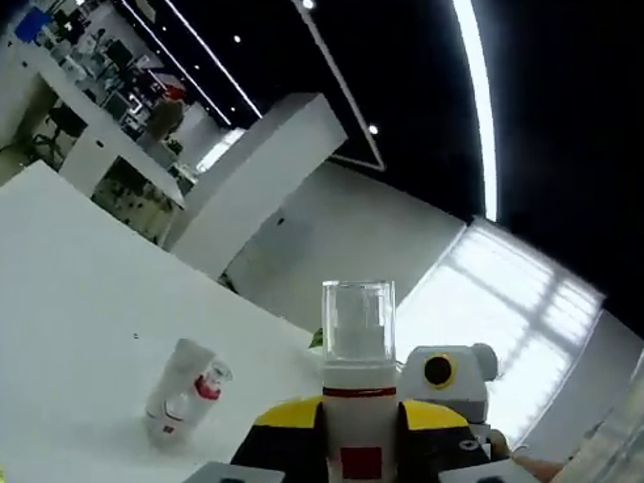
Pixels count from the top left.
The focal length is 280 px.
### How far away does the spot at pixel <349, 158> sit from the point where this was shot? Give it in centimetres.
364.3 centimetres.

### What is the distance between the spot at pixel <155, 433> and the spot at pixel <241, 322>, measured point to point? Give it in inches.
30.3 inches.

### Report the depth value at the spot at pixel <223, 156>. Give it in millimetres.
2832 millimetres.

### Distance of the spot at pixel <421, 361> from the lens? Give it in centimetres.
19.2 centimetres.

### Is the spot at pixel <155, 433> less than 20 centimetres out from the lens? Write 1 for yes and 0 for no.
0

